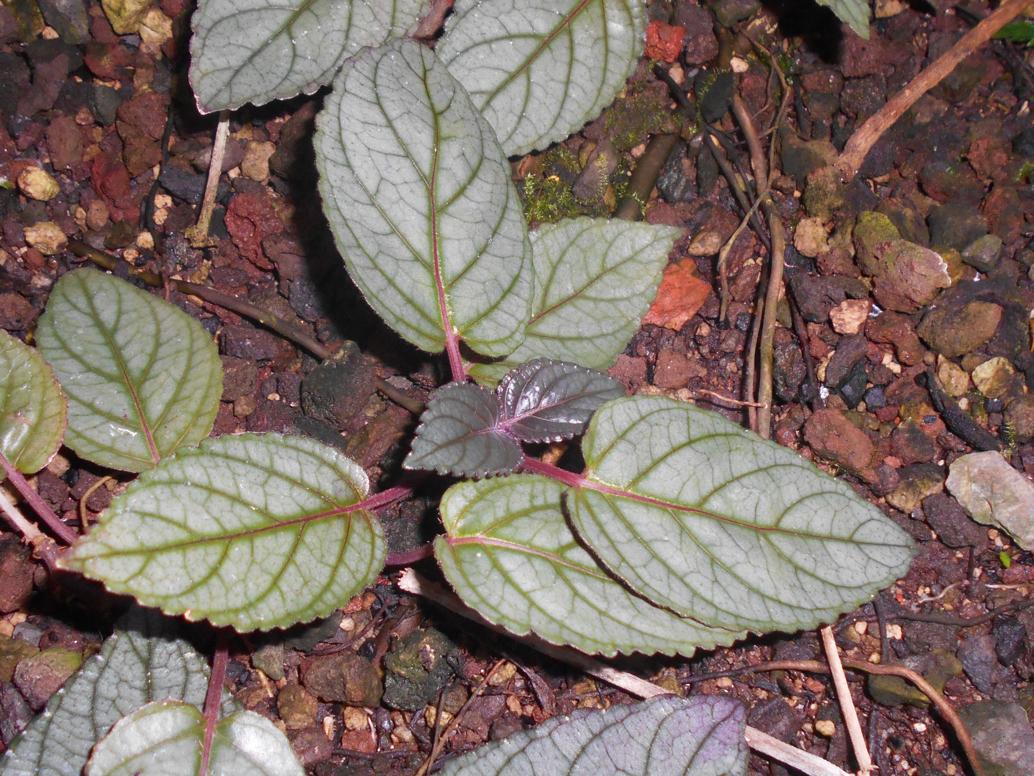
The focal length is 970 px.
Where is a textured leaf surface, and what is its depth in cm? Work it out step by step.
Pixel: (726, 520)
Edges: (586, 465), (890, 582)
Span in the image = √((890 − 586)² + (582 − 465)²) = 326 px
Physical span ≈ 7.1 cm
Distance = focal length × physical span / span in the image = 970 × 7.1 / 326 = 21.1 cm
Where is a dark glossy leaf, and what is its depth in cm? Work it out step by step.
Pixel: (552, 398)
Edges: (500, 409), (624, 386)
Span in the image = √((624 − 500)² + (409 − 386)²) = 126 px
Physical span ≈ 2.9 cm
Distance = focal length × physical span / span in the image = 970 × 2.9 / 126 = 22.3 cm
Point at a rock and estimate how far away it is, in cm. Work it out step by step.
Pixel: (339, 387)
Edges: (313, 417), (365, 356)
Span in the image = √((365 − 313)² + (417 − 356)²) = 80 px
Physical span ≈ 2.2 cm
Distance = focal length × physical span / span in the image = 970 × 2.2 / 80 = 26.7 cm
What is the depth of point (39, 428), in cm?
22.4
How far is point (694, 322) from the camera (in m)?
0.284
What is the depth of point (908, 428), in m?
0.273
